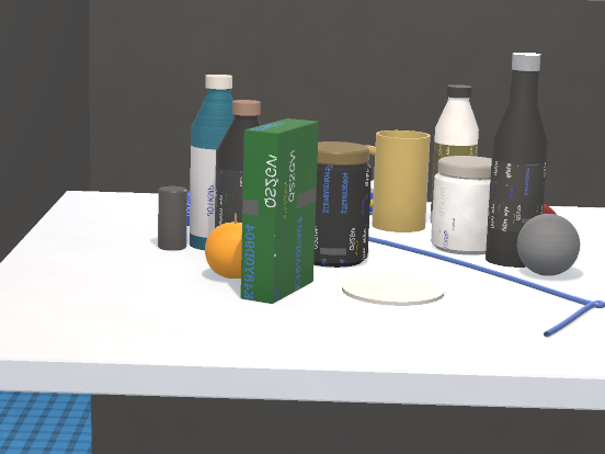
Comparing how far the box @ 278,208 and the jar @ 461,204 are from the camera, the farther is the jar.
The distance between the camera and the cylinder @ 172,217 comes out to 1.44 meters.
From the viewpoint of this photo, the mug @ 400,180 is 1.56 meters away.
The estimated depth of the surface at 212,214 from the camera is 1.44 meters.
The distance from the camera to the surface at 550,241 is 1.36 meters.
The surface at 494,254 sits 1.43 meters from the camera.
From the camera's viewpoint, the farther of the surface at 346,138 and the surface at 474,224 is the surface at 346,138.
The estimated depth of the surface at 516,210 from the camera is 1.41 meters.
